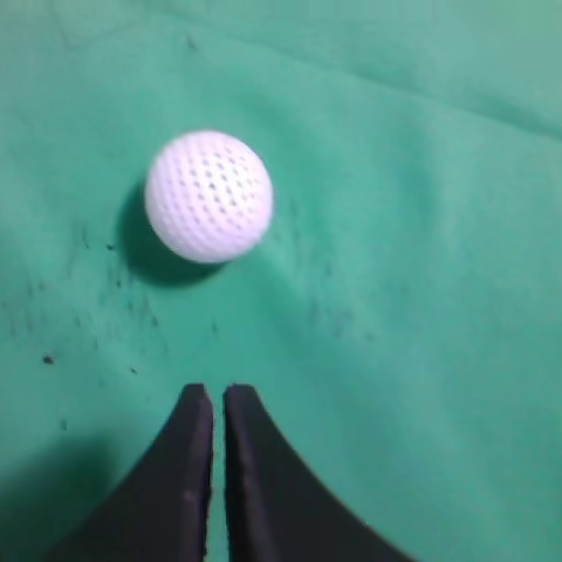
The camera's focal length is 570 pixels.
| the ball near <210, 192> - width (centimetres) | 4.1 |
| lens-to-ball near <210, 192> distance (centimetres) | 17.6 |
